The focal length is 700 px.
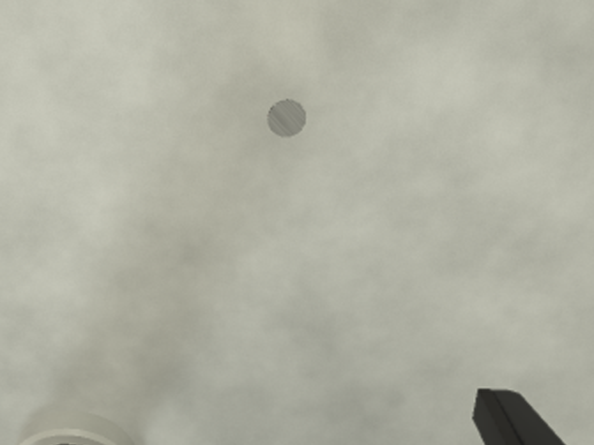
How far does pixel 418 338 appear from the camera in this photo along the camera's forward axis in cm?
47.1

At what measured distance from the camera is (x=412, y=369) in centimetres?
48.3

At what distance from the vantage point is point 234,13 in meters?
0.361

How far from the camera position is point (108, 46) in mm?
361

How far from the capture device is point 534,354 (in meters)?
0.486

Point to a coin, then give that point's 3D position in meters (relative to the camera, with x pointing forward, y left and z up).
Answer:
[287, 117], at (0.388, 0.006, 0.058)
